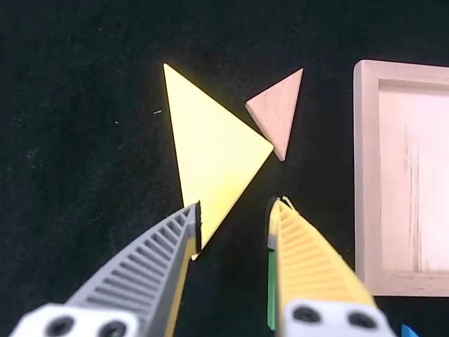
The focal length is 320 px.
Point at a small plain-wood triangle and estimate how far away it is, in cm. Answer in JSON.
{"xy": [277, 113], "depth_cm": 16.5}
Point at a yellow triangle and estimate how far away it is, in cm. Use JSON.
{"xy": [211, 155], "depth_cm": 15.6}
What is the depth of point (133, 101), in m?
0.159
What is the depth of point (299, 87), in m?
0.168
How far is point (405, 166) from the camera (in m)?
0.167
